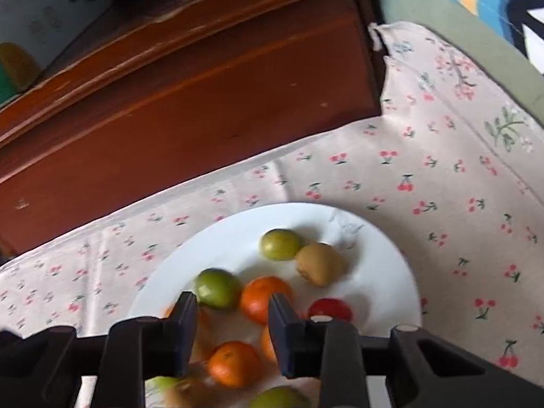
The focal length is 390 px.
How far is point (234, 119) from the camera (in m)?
0.346
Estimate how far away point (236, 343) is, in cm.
22.4
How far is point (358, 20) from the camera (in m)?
0.296
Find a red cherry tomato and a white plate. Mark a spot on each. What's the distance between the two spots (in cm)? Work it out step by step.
Red cherry tomato: pixel (323, 303), depth ≈ 22.5 cm
White plate: pixel (380, 289), depth ≈ 22.8 cm
Difference across the image ≈ 3.8 cm
Depth difference = 22.8 − 22.5 = 0.3 cm
Total distance = √(difference across the image² + depth difference²) = √(3.8² + 0.3²) = 3.8 cm
